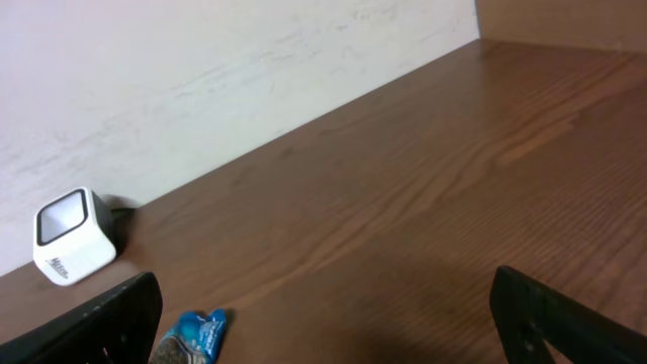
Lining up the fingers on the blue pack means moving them 11.0cm left and 16.7cm down.
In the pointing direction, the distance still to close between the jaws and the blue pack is 13.3cm.
